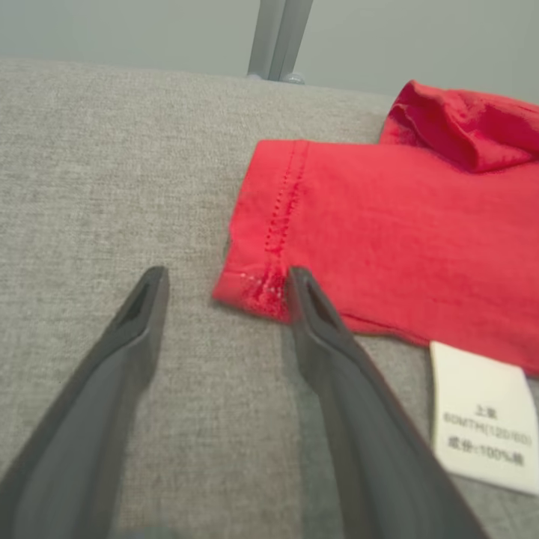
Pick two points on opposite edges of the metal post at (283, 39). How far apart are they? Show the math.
True span ≈ 6.9 cm
Opposite edges: (254, 34), (301, 42)
Apparent span = √((301 − 254)² + (42 − 34)²) = 48 px
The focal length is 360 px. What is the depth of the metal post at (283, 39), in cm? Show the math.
Depth = focal length × true span / apparent span = 360 × 6.9 / 48 = 51.8 cm
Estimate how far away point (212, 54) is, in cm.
50.3
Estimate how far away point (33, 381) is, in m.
0.084
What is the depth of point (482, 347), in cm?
9.9
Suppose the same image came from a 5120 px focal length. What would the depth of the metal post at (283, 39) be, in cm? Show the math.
Depth = focal length × true span / apparent span = 5120 × 6.9 / 48 = 736.0 cm
